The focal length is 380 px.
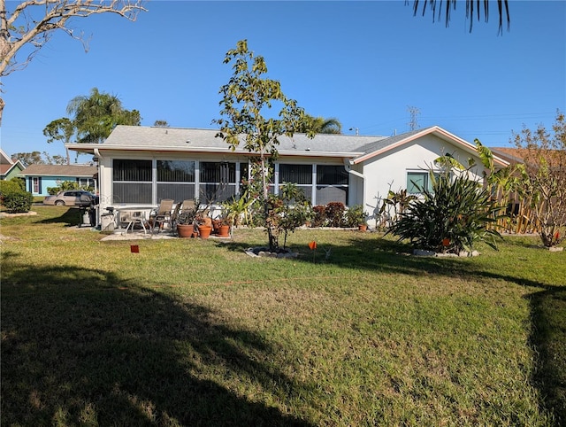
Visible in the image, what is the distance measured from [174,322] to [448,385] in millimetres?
3145

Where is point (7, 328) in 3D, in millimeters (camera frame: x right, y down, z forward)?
(-3205, 1333, 4414)

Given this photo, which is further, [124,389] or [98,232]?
[98,232]

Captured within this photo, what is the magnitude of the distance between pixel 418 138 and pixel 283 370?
14.5 meters

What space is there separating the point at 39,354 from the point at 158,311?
1.53 meters

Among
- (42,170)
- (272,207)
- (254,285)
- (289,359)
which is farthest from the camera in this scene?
(42,170)

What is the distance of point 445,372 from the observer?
3.60 metres

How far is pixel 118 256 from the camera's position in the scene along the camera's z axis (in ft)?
28.9

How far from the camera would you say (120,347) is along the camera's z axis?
397 centimetres

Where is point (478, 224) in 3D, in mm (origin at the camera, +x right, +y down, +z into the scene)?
(5075, 286, 9828)

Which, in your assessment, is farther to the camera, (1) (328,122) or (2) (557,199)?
(1) (328,122)

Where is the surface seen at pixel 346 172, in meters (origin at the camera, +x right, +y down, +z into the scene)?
(2.81, -1.83, 16.84)

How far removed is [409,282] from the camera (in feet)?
23.0

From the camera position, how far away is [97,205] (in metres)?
15.0

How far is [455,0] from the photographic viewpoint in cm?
203

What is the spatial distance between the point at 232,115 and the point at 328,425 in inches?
303

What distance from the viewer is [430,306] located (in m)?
5.54

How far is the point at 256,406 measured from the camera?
302 centimetres

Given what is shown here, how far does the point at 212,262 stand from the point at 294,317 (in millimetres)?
3780

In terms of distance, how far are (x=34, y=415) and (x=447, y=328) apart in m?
4.33

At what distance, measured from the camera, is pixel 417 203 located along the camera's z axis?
10539 millimetres

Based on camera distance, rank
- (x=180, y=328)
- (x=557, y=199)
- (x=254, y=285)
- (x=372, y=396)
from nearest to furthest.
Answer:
(x=372, y=396) < (x=180, y=328) < (x=254, y=285) < (x=557, y=199)

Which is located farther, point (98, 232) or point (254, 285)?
point (98, 232)
